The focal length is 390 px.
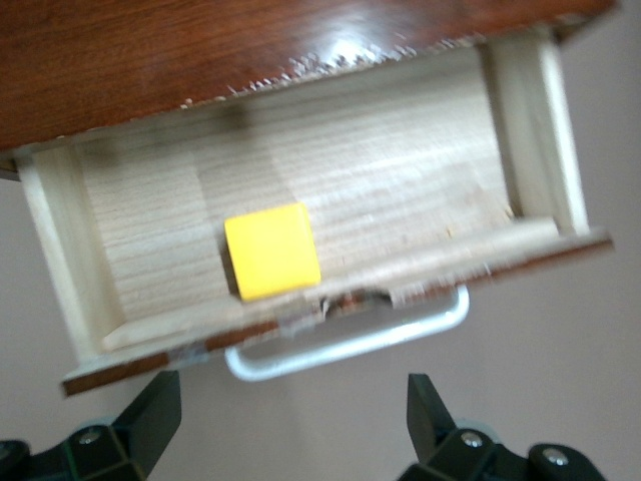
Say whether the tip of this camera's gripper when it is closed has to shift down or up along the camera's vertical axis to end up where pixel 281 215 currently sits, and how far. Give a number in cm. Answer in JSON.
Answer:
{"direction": "up", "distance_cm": 7.5}

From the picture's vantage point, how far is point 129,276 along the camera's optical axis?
0.882 ft

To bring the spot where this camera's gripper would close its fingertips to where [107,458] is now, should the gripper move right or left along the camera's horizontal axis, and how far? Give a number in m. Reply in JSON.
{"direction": "left", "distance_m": 0.044}

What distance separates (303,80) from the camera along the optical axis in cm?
18.9

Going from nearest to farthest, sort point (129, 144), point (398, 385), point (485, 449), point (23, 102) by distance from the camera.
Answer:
1. point (485, 449)
2. point (23, 102)
3. point (129, 144)
4. point (398, 385)

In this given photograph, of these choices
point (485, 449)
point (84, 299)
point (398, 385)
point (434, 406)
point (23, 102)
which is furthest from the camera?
point (398, 385)

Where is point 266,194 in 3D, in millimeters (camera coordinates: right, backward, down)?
(-40, -276, -33)

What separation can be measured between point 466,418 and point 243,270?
33.5 cm

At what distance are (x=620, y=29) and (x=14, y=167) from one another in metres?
0.582

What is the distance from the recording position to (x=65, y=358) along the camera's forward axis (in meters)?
0.376

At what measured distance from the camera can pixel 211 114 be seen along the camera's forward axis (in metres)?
0.269

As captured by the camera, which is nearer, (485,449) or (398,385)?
(485,449)

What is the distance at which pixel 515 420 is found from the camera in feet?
1.414

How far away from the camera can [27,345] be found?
37.2 centimetres

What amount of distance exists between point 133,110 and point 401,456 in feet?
1.364

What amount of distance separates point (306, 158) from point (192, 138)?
0.080m

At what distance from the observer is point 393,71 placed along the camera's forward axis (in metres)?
0.279

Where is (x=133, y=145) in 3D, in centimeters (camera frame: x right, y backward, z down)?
(-13.0, -26.5, -6.6)

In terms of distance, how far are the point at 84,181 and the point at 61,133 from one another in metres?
0.094

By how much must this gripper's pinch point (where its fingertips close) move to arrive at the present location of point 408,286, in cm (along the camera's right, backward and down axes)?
(6.0, -6.0, -3.4)

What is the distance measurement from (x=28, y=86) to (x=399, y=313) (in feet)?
0.901

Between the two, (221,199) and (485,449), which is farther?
(221,199)

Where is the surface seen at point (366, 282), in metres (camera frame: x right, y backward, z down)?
(0.027, -0.246, 0.025)

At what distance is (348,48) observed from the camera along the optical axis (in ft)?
0.621

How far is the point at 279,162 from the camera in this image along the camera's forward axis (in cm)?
27.5

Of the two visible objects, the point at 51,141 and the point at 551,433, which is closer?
the point at 51,141

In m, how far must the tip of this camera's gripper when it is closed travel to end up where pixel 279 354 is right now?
0.154
